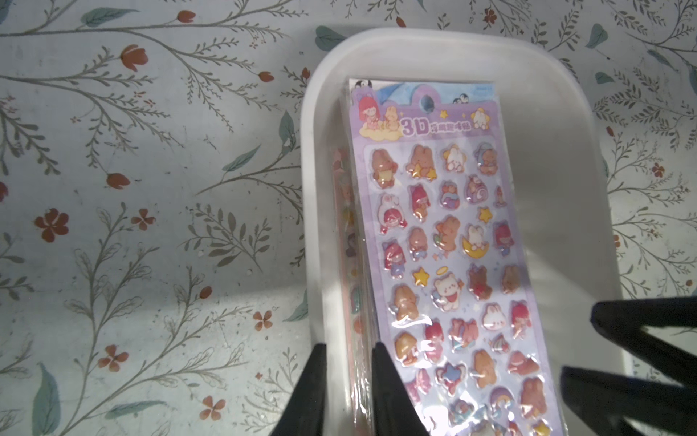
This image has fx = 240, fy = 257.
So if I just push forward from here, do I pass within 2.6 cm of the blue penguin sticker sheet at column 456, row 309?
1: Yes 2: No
2
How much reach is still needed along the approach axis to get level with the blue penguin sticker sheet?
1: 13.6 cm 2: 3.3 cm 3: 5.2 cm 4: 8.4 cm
2
